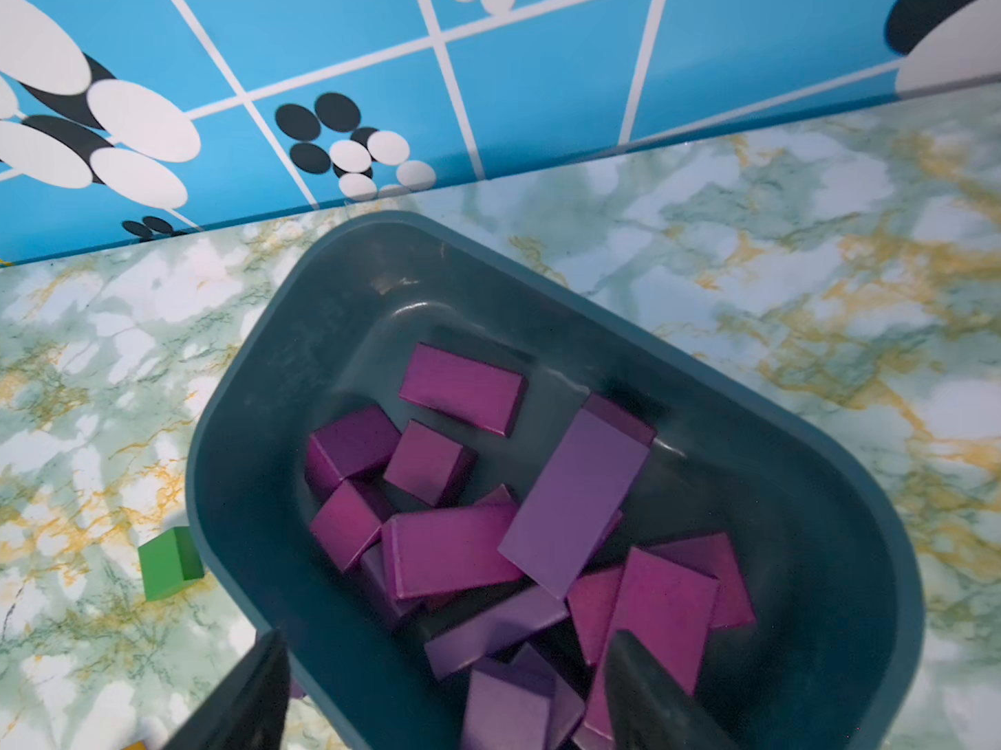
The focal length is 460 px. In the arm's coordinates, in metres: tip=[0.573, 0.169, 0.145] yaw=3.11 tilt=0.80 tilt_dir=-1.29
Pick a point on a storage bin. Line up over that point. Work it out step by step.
Storage bin: pixel (292, 376)
Going straight down, the gripper lands at: (507, 603)
Gap right in the image ≈ -0.105 m
Gap up in the image ≈ 0.096 m
Image right, in the arm's axes = (cos(yaw), sin(yaw)) = (cos(3.11), sin(3.11)) = (-1.000, 0.032)
Image up, in the arm's axes = (-sin(yaw), cos(yaw)) = (-0.032, -1.000)
Move = gap right * image right + gap up * image up = -0.105 * (-1.000, 0.032) + 0.096 * (-0.032, -1.000) = (0.102, -0.099) m
Target = tip + move = (0.573, 0.169) + (0.102, -0.099) = (0.675, 0.070) m
Length of the move = sqrt(0.102^2 + (-0.099)^2) = 0.142 m
Lined up already (within 0.02 m)? 0.142 >= 0.02, so no
